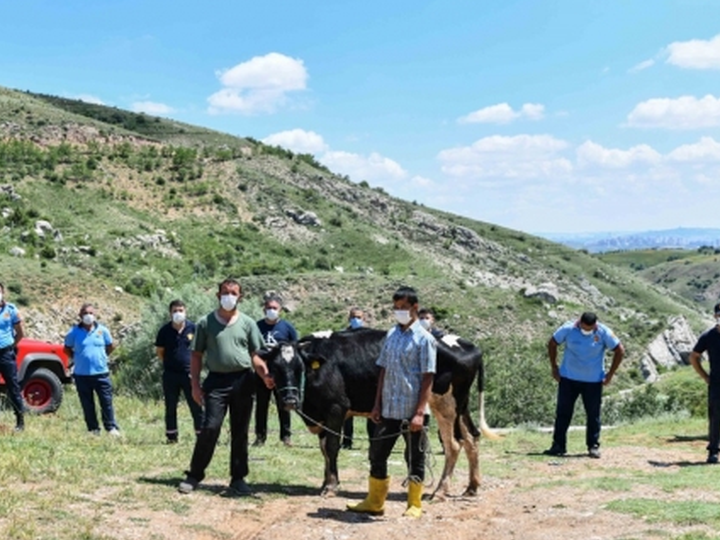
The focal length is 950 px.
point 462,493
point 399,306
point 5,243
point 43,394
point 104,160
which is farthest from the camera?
point 104,160

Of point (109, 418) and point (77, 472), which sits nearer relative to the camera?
point (77, 472)

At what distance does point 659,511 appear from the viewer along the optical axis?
27.8 feet

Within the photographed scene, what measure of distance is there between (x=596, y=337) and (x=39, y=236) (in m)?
36.9

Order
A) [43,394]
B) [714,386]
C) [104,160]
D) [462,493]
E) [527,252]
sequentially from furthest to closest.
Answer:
[527,252] → [104,160] → [43,394] → [714,386] → [462,493]

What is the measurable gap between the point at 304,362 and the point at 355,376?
1.82 feet

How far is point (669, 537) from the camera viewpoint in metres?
7.52

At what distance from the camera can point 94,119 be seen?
3085 inches

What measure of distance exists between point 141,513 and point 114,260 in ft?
125

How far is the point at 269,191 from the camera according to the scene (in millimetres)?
63761

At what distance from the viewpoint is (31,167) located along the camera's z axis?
56.3 meters

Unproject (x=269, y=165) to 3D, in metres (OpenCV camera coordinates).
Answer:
(-6.78, -7.77, 71.05)

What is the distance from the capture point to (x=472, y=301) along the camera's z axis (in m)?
44.9

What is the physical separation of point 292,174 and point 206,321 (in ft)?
204

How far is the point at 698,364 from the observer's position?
13323 mm

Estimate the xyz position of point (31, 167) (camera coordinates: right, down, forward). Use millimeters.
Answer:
(-19744, -6203, 56267)

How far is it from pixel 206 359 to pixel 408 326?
2150 mm

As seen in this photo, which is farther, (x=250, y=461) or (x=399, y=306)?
(x=250, y=461)

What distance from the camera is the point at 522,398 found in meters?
21.8

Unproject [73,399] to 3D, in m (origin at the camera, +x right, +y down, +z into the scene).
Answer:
(-5.47, 2.48, 17.81)

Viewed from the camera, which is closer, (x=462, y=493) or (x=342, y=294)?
(x=462, y=493)

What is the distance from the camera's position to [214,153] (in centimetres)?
7020

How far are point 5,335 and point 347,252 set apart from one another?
45.8 meters
